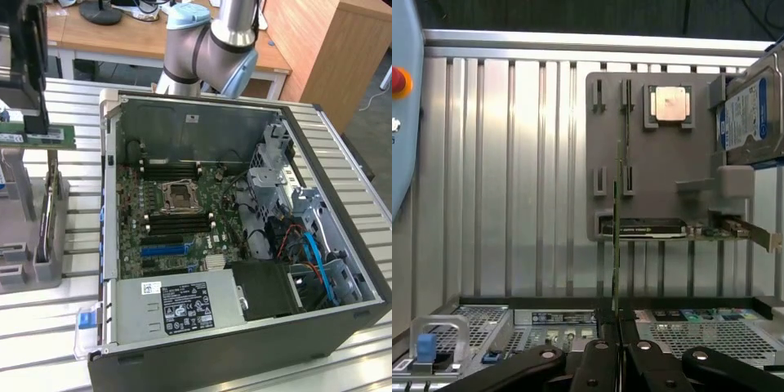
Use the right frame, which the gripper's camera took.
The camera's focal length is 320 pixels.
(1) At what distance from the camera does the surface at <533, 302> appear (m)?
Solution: approx. 0.402 metres
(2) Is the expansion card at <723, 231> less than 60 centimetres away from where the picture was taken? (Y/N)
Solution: Y
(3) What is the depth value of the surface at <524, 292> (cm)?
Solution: approx. 41.7 centimetres
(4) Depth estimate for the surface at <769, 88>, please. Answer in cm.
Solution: approx. 28.9 centimetres
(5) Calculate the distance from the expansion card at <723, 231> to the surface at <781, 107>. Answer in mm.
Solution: approx. 151 millimetres
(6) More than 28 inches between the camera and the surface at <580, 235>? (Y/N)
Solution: N
